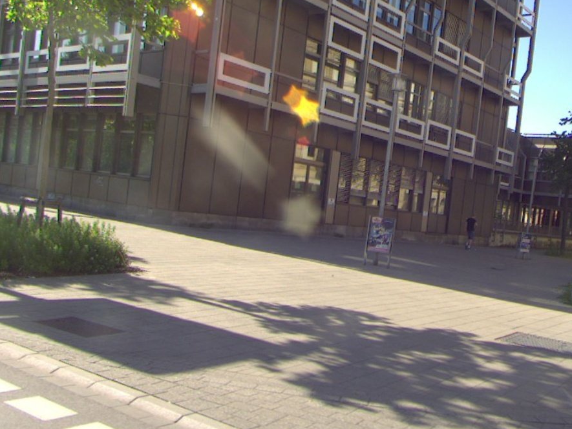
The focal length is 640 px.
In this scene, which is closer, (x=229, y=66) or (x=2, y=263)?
(x=2, y=263)

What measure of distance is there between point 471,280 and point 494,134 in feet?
74.2

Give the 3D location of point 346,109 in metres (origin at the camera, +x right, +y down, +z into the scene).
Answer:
(2.59, -4.28, 27.04)

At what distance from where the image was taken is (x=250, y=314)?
8565 mm

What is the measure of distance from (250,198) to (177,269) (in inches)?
444

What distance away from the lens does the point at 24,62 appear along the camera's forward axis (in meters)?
26.0

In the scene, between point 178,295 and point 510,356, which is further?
point 178,295

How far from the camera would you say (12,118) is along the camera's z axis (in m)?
29.8

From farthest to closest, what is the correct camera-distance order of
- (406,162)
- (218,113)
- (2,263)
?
(406,162) > (218,113) > (2,263)

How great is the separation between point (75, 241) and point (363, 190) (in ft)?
63.7

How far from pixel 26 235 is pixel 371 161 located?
64.6 feet

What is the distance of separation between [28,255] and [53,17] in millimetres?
4465

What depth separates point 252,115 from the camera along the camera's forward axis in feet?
76.8

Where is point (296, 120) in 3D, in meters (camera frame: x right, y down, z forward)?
(0.47, -3.52, 25.04)

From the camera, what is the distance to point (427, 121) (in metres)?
29.7

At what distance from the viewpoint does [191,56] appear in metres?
21.4

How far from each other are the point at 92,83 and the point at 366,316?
1628 cm

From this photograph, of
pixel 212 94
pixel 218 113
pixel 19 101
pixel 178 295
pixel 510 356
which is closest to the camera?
pixel 510 356

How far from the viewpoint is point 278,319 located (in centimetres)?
837

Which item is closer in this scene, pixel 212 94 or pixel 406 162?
pixel 212 94

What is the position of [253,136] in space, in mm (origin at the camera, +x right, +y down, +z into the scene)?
(-1102, -2727, 23606)

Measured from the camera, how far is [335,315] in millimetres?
9109

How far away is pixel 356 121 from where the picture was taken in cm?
2595
